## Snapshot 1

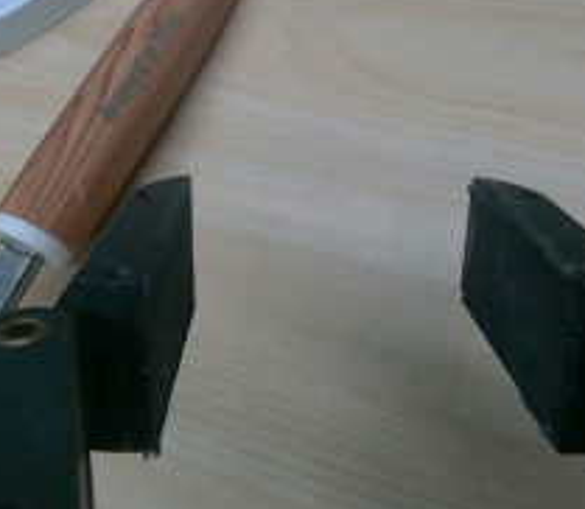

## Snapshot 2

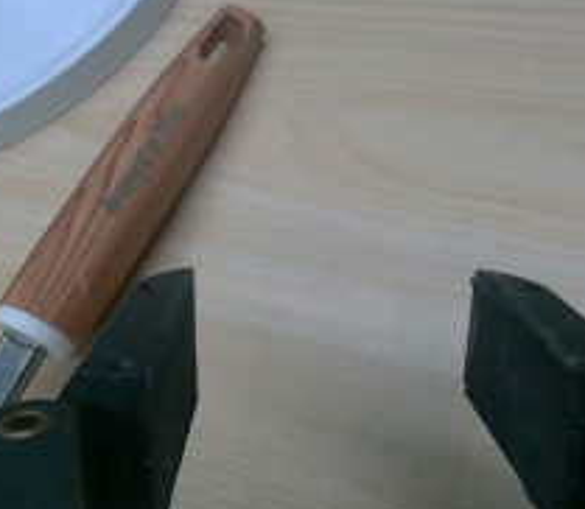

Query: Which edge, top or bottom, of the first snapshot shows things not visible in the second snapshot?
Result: Bottom.
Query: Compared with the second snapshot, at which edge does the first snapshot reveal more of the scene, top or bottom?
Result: Bottom.
